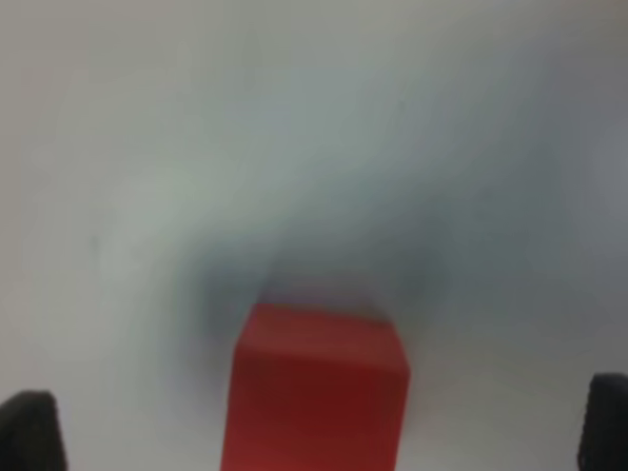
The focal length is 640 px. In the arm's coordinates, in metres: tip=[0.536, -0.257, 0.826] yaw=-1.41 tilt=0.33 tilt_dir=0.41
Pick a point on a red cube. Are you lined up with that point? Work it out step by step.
Red cube: at (314, 406)
Spot straight below the gripper: (309, 377)
Offset right in the image ≈ 0.001 m
Offset up in the image ≈ -0.006 m
Image right, in the arm's axes = (cos(yaw), sin(yaw)) = (cos(-1.41), sin(-1.41)) = (0.160, -0.987)
Image up, in the arm's axes = (-sin(yaw), cos(yaw)) = (0.987, 0.160)
Move = offset right × image right + offset up × image up = 0.001 × (0.160, -0.987) + (-0.006) × (0.987, 0.160) = (-0.006, -0.002) m
Target = tip + move = (0.536, -0.257) + (-0.006, -0.002) = (0.530, -0.259) m
Length of the move = √((-0.006)² + (-0.002)²) = 0.006 m
Lined up (within 0.02 m)? 0.006 < 0.02, so yes
